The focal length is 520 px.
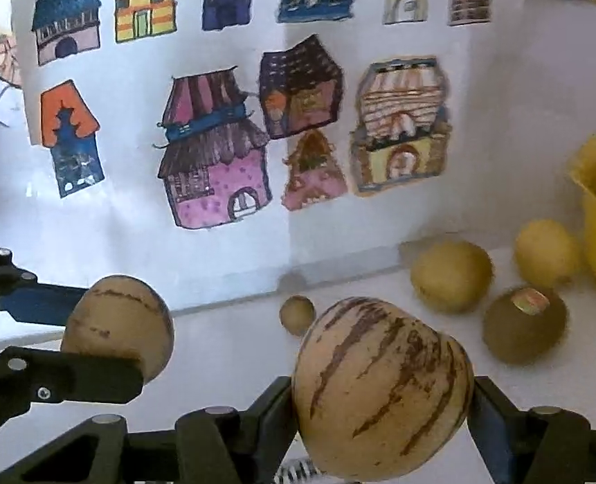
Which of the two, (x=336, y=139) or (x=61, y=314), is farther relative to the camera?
(x=336, y=139)

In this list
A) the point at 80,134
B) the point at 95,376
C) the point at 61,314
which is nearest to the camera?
the point at 95,376

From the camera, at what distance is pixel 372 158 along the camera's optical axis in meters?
0.382

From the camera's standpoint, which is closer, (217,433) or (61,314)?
(217,433)

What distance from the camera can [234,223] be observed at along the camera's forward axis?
381 millimetres

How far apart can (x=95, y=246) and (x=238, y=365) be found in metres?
0.136

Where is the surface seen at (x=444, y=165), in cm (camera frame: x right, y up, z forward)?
(11.6, 6.2, 40.0)

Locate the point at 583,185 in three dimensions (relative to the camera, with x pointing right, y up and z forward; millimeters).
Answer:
(229, 49, 373)

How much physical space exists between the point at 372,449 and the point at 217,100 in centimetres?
27.6

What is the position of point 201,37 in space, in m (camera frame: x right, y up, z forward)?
(-0.066, 0.132, 0.314)

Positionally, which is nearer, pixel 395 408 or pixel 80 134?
pixel 395 408

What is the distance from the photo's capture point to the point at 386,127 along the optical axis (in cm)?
37.5

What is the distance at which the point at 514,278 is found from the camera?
16.28 inches

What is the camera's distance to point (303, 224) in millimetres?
391

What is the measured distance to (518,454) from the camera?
0.294ft

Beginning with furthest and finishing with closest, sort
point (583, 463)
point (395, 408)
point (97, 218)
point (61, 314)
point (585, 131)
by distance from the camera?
point (585, 131) → point (97, 218) → point (61, 314) → point (395, 408) → point (583, 463)

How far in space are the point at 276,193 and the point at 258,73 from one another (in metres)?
0.088

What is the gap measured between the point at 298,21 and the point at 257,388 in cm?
24.6

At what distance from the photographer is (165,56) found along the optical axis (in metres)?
0.316

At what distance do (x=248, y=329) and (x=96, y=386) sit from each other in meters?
0.220

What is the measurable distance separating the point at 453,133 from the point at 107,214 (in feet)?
0.883

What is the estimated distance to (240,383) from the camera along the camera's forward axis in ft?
1.132

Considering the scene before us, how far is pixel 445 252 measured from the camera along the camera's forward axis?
377 mm
